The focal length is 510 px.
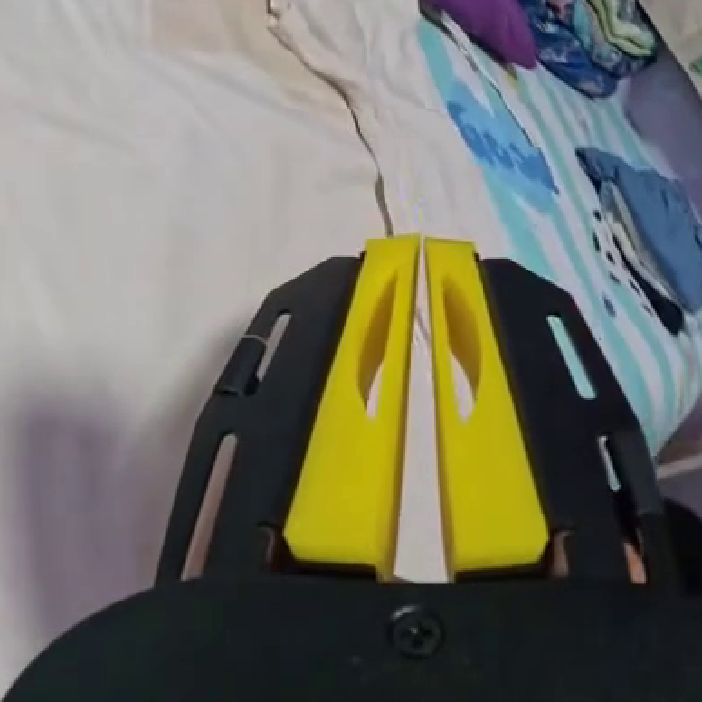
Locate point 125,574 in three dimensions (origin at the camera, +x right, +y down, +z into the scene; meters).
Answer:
(-0.099, 0.100, 0.206)

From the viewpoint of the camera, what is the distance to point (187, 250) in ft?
0.935

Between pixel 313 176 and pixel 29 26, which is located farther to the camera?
pixel 313 176

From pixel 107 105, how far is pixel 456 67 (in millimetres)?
589

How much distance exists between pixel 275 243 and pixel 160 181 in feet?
0.279

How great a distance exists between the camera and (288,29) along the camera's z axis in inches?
15.56

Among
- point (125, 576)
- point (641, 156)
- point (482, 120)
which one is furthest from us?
point (641, 156)

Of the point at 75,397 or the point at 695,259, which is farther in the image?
the point at 695,259

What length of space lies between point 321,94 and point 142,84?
17.6 cm

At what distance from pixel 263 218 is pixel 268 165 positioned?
0.048m

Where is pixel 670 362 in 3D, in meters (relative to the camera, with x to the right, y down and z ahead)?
(0.611, 0.047, 0.864)

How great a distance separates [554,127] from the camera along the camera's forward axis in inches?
37.43

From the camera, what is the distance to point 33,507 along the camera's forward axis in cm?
19.0

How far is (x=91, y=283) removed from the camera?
9.44 inches

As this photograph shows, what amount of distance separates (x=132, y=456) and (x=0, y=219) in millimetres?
127

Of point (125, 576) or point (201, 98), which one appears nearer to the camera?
point (125, 576)

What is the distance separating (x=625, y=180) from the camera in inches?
37.79

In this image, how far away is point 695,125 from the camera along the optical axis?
125.5cm

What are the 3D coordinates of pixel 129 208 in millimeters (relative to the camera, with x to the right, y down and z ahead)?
(-126, -74, 266)

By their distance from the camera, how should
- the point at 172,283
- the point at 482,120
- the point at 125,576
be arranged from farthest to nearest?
1. the point at 482,120
2. the point at 172,283
3. the point at 125,576

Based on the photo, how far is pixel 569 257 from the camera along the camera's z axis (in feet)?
2.293

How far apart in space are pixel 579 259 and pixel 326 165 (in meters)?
0.530

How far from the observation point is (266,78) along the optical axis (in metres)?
0.373
